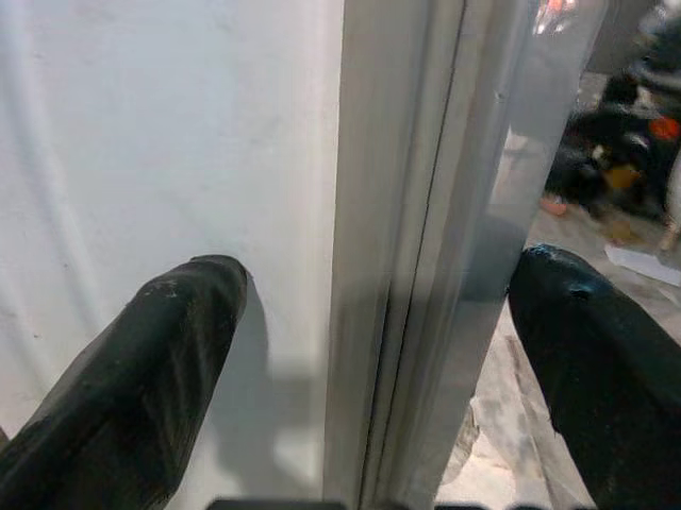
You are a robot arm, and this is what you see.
> Give me the range from the camera to the surface at (468, 46). Report lengths in centimeters. No need to be exact.
7 cm
> Which sits closer to the camera, the surface at (321, 302) or the surface at (198, 423), in this frame?
the surface at (198, 423)
> What distance separates the surface at (160, 98) from the camera? Report lengths in centimeters. No need to be exact.
9 cm
> How far off is the surface at (557, 131) from whoever took this picture? Report lengths in centimeters. No need to be exact.
8 cm
> What's the camera depth reading for the surface at (56, 315)? Report lengths in centimeters. No need to be exact.
12 cm
> does the camera sit more than 4.8 cm from the surface at (37, 74)
Yes or no?
yes
